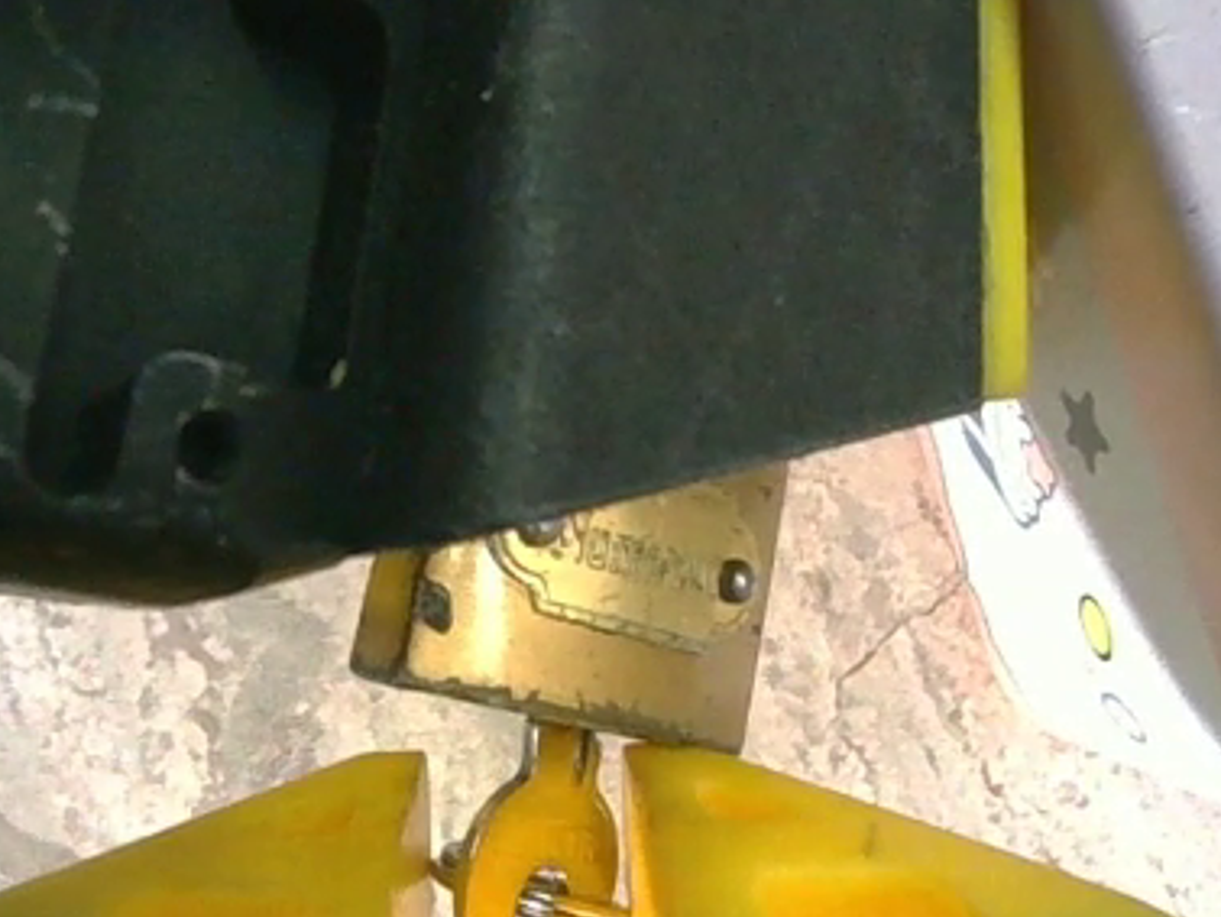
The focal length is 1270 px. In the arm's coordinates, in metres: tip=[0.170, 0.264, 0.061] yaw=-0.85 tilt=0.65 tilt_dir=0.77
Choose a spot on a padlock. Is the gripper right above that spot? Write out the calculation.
Padlock: at (597, 604)
Spot straight below the gripper: (533, 807)
Error right in the image ≈ 0.005 m
Error up in the image ≈ 0.014 m
Image right, in the arm's axes = (cos(yaw), sin(yaw)) = (cos(-0.85), sin(-0.85)) = (0.660, -0.751)
Image up, in the arm's axes = (-sin(yaw), cos(yaw)) = (0.751, 0.660)
Move = error right × image right + error up × image up = 0.005 × (0.660, -0.751) + 0.014 × (0.751, 0.660) = (0.014, 0.005) m
Goal = tip + move = (0.170, 0.264) + (0.014, 0.005) = (0.184, 0.269) m
Distance to move = √(0.014² + 0.005²) = 0.015 m
Lined up (within 0.02 m)? 0.015 < 0.02, so yes
